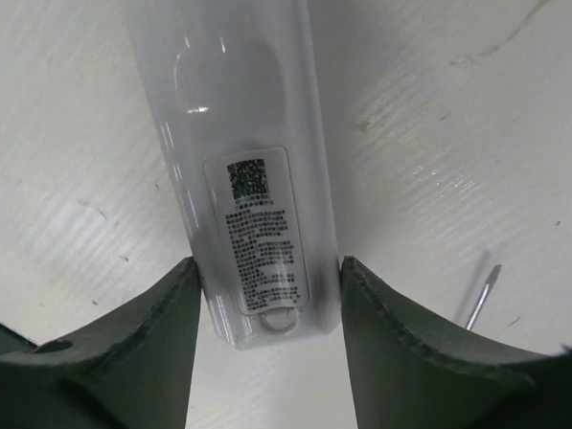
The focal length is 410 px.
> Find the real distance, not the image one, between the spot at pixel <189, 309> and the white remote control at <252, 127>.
0.056 m
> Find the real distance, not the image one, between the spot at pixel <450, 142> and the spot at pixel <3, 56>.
0.147 m
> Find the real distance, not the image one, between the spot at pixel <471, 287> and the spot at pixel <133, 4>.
0.159 m
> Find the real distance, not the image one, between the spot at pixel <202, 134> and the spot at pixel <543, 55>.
0.107 m
